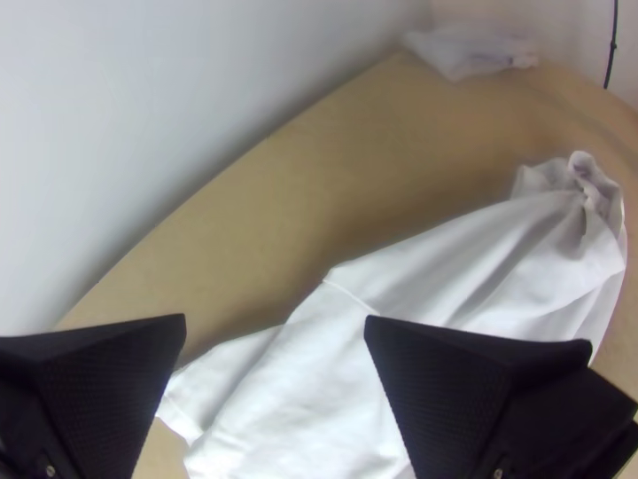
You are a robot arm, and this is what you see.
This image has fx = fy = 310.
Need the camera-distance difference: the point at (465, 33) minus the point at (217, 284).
155 mm

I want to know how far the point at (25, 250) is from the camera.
399 mm

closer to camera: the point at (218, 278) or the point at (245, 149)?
The point at (218, 278)

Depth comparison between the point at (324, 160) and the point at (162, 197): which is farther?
The point at (162, 197)

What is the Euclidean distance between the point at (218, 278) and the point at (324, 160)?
206 mm

